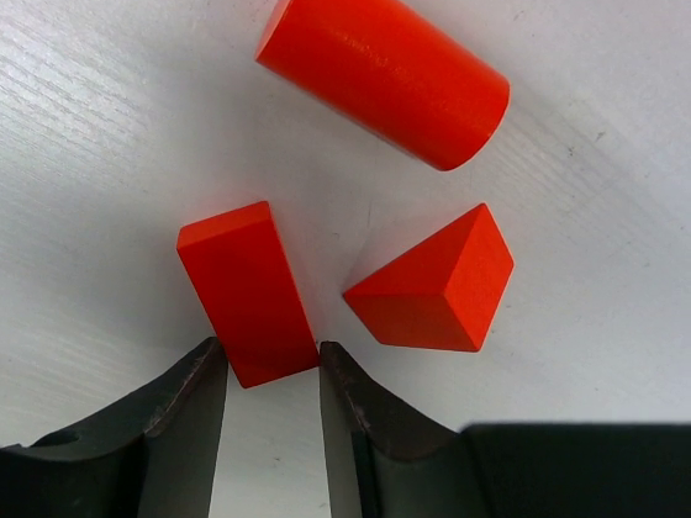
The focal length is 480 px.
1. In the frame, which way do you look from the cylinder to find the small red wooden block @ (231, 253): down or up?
down
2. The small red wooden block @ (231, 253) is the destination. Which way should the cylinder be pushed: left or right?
left
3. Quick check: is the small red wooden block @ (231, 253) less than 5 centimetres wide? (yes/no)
yes
